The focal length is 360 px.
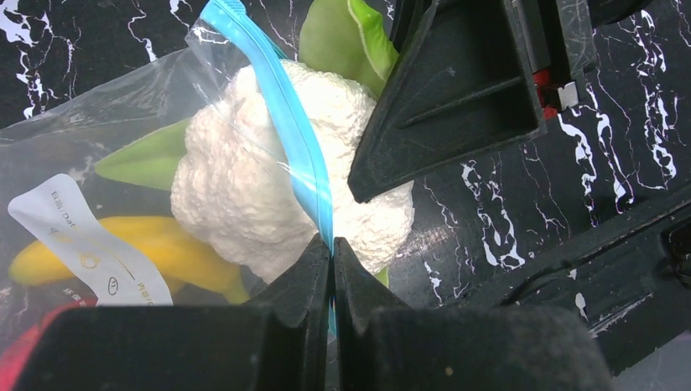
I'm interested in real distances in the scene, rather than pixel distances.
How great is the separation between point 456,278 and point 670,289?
264 millimetres

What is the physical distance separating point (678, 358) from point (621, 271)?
0.374 feet

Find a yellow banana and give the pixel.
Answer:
(147,246)

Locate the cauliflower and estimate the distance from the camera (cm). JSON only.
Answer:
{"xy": [256, 179], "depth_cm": 14.4}

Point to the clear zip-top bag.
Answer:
[88, 153]

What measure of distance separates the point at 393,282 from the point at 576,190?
0.23 meters

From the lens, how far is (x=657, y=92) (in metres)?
0.43

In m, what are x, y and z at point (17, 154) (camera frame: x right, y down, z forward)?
(-0.257, -0.032, 0.274)

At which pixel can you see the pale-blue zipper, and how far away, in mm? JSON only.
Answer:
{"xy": [289, 137], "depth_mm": 134}

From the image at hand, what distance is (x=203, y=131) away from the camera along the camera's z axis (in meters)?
0.16

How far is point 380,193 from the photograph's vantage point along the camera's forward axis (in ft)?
0.50

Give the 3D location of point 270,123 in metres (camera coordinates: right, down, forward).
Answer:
(-0.029, -0.028, 0.140)

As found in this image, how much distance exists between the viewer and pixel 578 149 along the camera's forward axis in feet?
1.29

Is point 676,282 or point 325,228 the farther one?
point 676,282

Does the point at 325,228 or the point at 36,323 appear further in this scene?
the point at 36,323

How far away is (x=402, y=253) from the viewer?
335 millimetres

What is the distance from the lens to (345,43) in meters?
0.14

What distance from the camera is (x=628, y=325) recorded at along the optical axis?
387 millimetres

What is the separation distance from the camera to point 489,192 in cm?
36.3

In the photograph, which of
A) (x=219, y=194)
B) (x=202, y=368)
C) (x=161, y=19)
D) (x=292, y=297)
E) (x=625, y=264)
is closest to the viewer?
(x=202, y=368)
